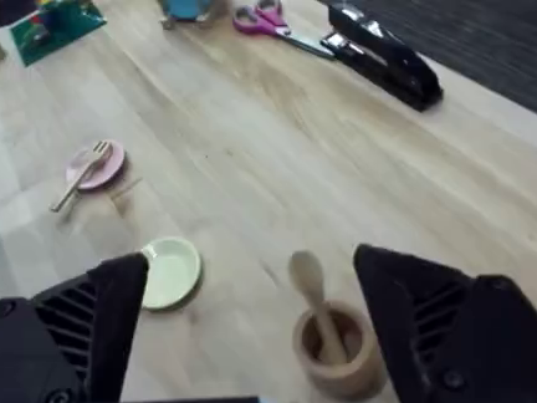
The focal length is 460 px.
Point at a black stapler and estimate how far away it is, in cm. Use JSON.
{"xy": [364, 45], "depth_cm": 52.9}
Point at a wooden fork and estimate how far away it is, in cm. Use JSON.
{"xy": [100, 153], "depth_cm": 57.1}
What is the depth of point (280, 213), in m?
0.468
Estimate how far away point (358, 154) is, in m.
0.486
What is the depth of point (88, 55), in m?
0.743
